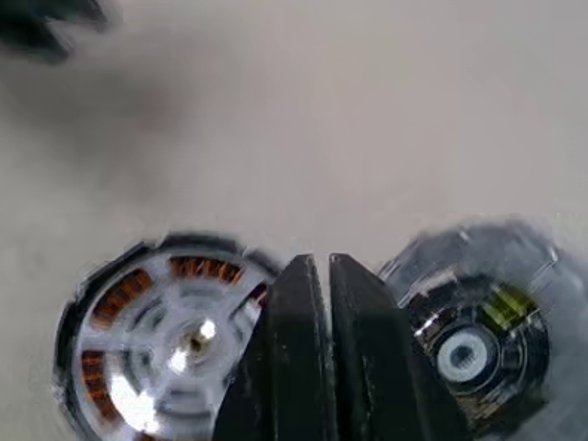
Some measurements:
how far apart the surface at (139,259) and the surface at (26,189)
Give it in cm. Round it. Roughly 7cm.
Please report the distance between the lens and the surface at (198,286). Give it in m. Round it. Roughly 0.19m.
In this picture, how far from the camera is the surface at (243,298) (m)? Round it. Roughly 0.19m.
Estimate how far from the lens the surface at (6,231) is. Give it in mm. Roughly 214mm.
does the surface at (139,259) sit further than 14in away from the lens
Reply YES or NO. NO.
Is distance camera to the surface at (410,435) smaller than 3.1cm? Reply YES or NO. NO.
